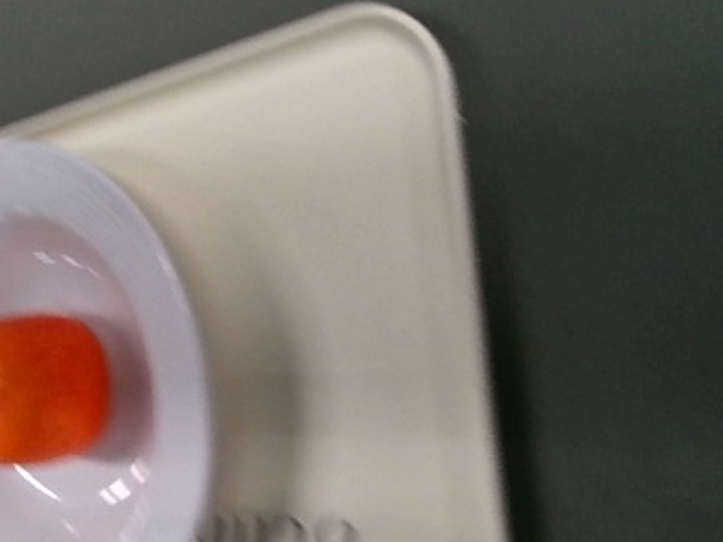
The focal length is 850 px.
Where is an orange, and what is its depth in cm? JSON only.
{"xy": [25, 379], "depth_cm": 34.3}
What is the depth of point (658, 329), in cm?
25.3
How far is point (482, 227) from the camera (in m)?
0.283
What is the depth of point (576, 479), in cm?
26.9
